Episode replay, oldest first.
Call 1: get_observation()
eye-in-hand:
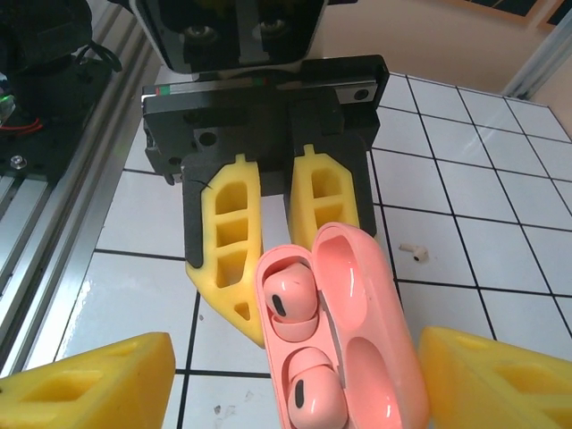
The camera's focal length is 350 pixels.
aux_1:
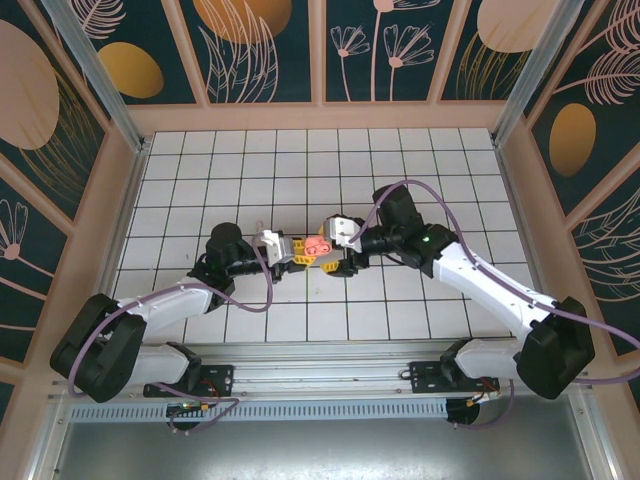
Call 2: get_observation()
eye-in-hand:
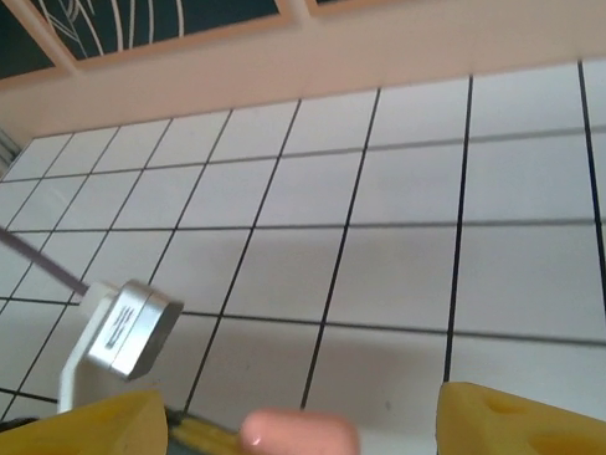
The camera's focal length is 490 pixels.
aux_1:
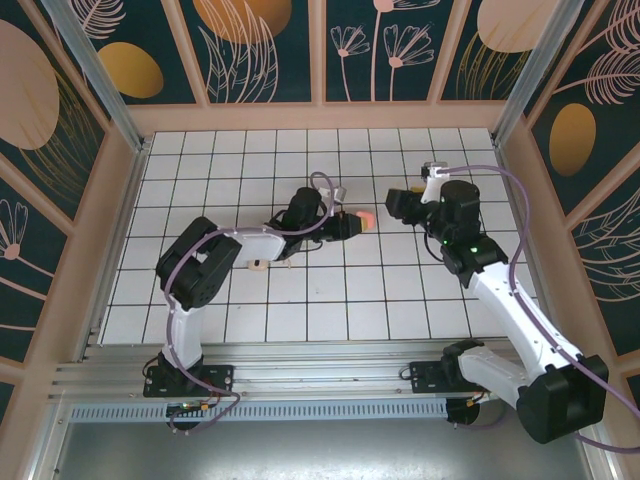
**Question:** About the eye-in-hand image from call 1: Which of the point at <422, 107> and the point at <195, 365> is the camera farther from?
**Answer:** the point at <422, 107>

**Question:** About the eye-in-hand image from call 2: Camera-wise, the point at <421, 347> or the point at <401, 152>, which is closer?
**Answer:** the point at <421, 347>

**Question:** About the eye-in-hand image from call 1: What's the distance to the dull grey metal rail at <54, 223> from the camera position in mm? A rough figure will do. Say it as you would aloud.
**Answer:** three hundred twenty-nine millimetres

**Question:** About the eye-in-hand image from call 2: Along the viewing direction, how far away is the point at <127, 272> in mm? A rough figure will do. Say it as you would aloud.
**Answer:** five hundred twenty-one millimetres

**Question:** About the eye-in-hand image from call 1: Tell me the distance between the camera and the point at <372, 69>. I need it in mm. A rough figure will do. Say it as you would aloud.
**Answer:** one hundred thirty-nine millimetres

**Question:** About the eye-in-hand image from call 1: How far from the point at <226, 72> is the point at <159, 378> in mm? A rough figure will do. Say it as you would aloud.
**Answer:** one hundred three millimetres

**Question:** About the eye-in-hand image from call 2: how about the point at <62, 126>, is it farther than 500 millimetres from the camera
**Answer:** yes

